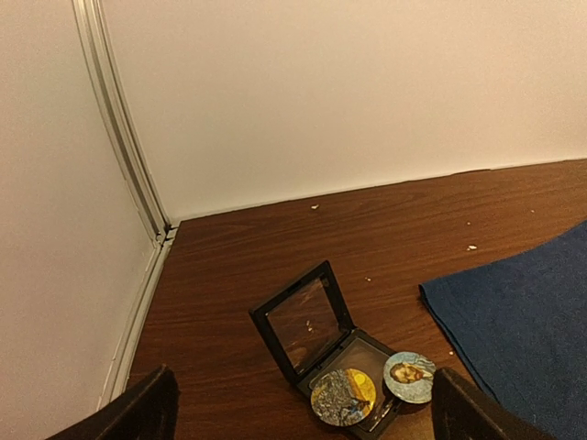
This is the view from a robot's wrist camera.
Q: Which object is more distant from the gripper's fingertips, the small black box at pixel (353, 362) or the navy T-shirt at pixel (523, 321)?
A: the navy T-shirt
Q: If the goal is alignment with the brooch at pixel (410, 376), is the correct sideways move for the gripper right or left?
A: right
